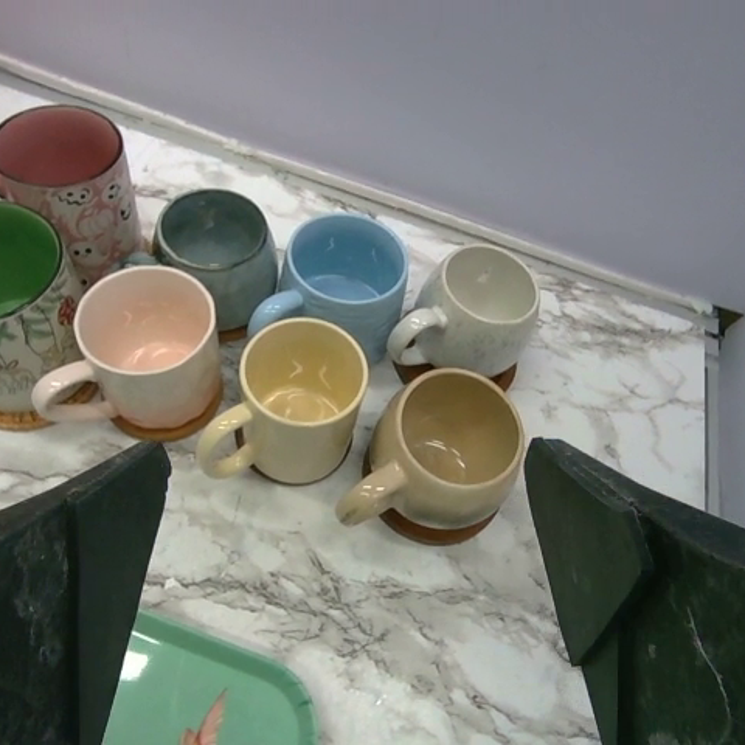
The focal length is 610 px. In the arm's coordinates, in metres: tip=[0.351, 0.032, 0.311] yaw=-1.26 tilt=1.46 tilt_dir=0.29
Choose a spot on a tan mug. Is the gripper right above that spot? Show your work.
Tan mug: at (303, 368)
Where the gripper would land: (285, 650)
Offset right in the picture: about -0.001 m
Offset up in the picture: about 0.179 m
Picture right, in the arm's axes = (cos(yaw), sin(yaw)) = (cos(-1.26), sin(-1.26)) = (0.306, -0.952)
Picture up, in the arm's axes = (-sin(yaw), cos(yaw)) = (0.952, 0.306)
Move = offset right * picture right + offset up * picture up = -0.001 * (0.306, -0.952) + 0.179 * (0.952, 0.306) = (0.170, 0.056) m
Goal = tip + move = (0.351, 0.032) + (0.170, 0.056) = (0.521, 0.088) m
Distance to move = sqrt(0.170^2 + 0.056^2) = 0.179 m
Lined up (within 0.02 m)? 0.179 >= 0.02, so no
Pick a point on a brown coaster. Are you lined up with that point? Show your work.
Brown coaster: at (0, 419)
Where the gripper would land: (285, 650)
Offset right in the picture: about -0.214 m
Offset up in the picture: about 0.149 m
Picture right, in the arm's axes = (cos(yaw), sin(yaw)) = (cos(-1.26), sin(-1.26)) = (0.306, -0.952)
Picture up, in the arm's axes = (-sin(yaw), cos(yaw)) = (0.952, 0.306)
Move = offset right * picture right + offset up * picture up = -0.214 * (0.306, -0.952) + 0.149 * (0.952, 0.306) = (0.076, 0.249) m
Goal = tip + move = (0.351, 0.032) + (0.076, 0.249) = (0.427, 0.281) m
Distance to move = sqrt(0.076^2 + 0.249^2) = 0.260 m
Lined up (within 0.02 m)? 0.260 >= 0.02, so no
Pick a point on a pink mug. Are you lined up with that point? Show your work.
Pink mug: at (55, 155)
Where the gripper would land: (285, 650)
Offset right in the picture: about -0.195 m
Offset up in the picture: about 0.317 m
Picture right, in the arm's axes = (cos(yaw), sin(yaw)) = (cos(-1.26), sin(-1.26)) = (0.306, -0.952)
Picture up, in the arm's axes = (-sin(yaw), cos(yaw)) = (0.952, 0.306)
Move = offset right * picture right + offset up * picture up = -0.195 * (0.306, -0.952) + 0.317 * (0.952, 0.306) = (0.242, 0.283) m
Goal = tip + move = (0.351, 0.032) + (0.242, 0.283) = (0.593, 0.315) m
Distance to move = sqrt(0.242^2 + 0.283^2) = 0.372 m
Lined up (within 0.02 m)? 0.372 >= 0.02, so no
